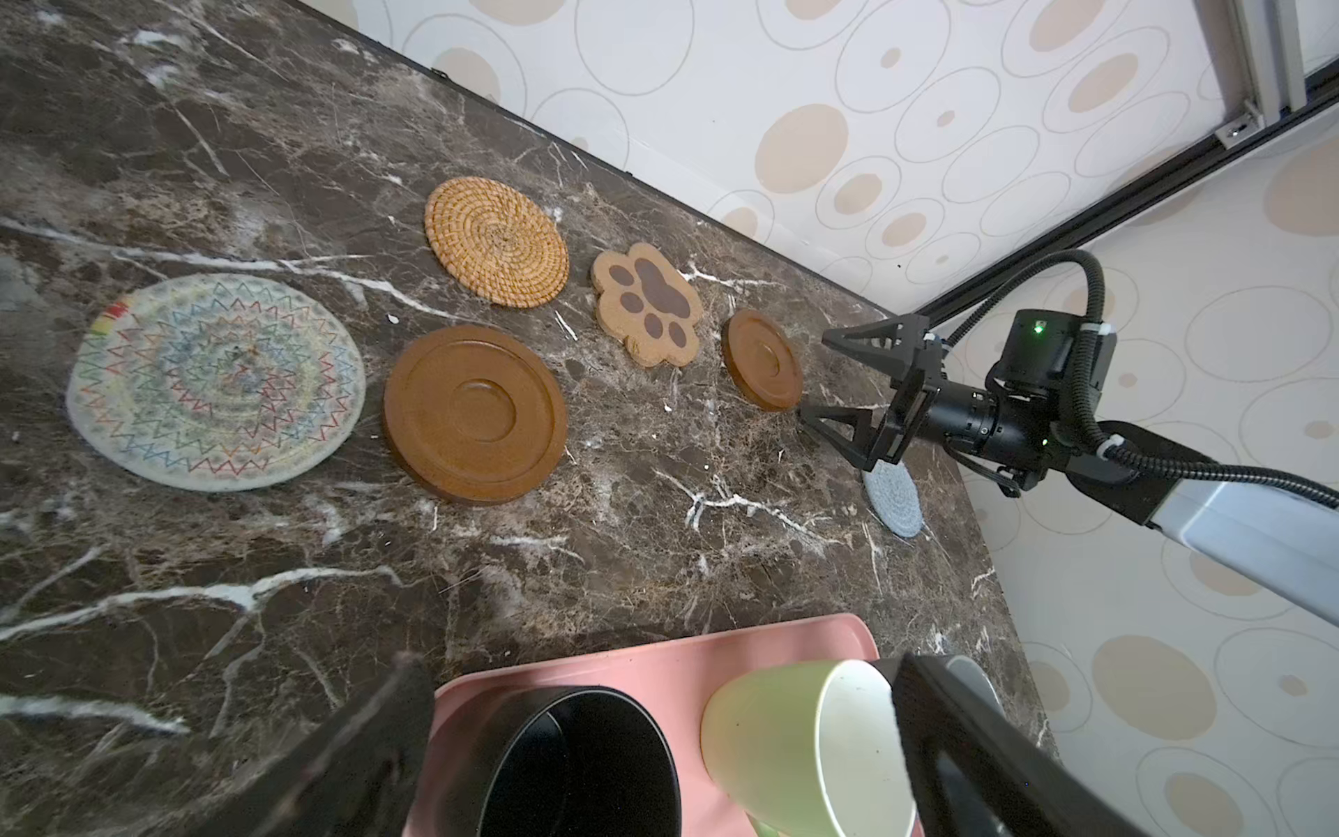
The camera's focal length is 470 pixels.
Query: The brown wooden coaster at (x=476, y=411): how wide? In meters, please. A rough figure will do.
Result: 0.11 m
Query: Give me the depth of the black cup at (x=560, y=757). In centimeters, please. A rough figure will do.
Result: 25 cm
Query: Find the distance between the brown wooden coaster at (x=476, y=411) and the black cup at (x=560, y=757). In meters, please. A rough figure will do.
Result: 0.19 m
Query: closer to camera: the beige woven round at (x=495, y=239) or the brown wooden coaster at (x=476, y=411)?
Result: The brown wooden coaster
